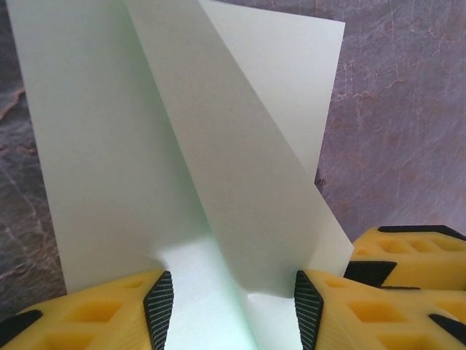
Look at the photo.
Must the end effector translate rightward to align with the paper at (182, 146)? Answer: No.
In the wrist image, what vertical offset does the paper at (182, 146) have from the end effector's pointing axis, in cm? No need to be exact. Number only. Use signs: + is up. Answer: 5
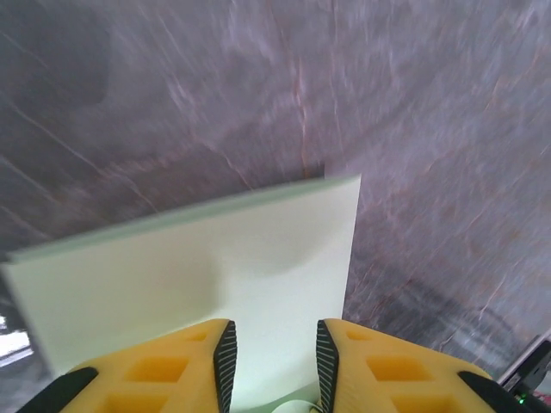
Must the end effector translate rightward to align with the sheet at (215, 267)? Answer: No.
In the wrist image, what vertical offset does the sheet at (215, 267) have from the end effector's pointing axis, in cm? No need to be exact. Number only. Count up as positive. Answer: 2
